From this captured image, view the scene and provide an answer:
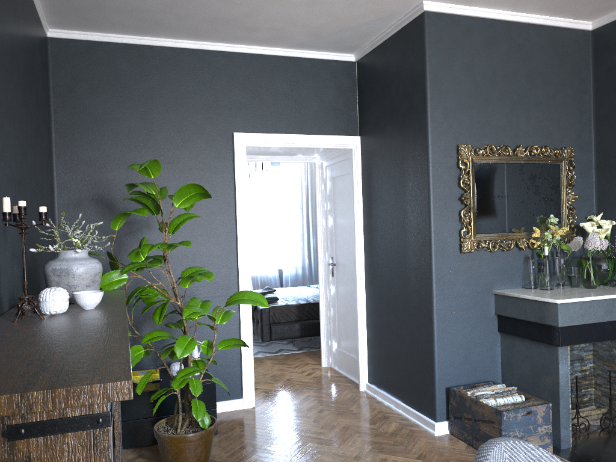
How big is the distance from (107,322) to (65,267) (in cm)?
64

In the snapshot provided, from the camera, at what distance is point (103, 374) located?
1.11 metres

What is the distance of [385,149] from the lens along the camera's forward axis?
14.1ft

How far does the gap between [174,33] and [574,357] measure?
394cm

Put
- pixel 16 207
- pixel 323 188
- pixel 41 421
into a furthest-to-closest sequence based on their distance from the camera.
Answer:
pixel 323 188, pixel 16 207, pixel 41 421

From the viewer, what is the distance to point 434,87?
12.2ft

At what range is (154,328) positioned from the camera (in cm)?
420

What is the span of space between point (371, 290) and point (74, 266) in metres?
2.84

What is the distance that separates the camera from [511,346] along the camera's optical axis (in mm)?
3810

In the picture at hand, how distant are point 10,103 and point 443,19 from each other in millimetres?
2799

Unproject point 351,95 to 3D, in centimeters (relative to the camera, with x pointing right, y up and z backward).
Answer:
(39, 128, -475)

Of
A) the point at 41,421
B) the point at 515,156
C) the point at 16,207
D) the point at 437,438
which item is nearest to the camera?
the point at 41,421

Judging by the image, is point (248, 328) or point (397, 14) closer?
point (397, 14)

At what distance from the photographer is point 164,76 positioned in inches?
166

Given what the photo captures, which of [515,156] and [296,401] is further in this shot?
[296,401]

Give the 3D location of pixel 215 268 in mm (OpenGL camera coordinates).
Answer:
(-755, -238, -4359)

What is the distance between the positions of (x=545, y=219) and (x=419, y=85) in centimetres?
140

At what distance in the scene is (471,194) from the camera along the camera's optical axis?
3783 mm

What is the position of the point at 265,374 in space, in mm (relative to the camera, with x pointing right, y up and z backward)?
(-433, -1378, -5449)

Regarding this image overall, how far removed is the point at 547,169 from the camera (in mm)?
4026

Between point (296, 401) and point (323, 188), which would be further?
point (323, 188)

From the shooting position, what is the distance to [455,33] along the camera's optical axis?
377cm

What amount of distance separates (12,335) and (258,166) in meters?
7.66
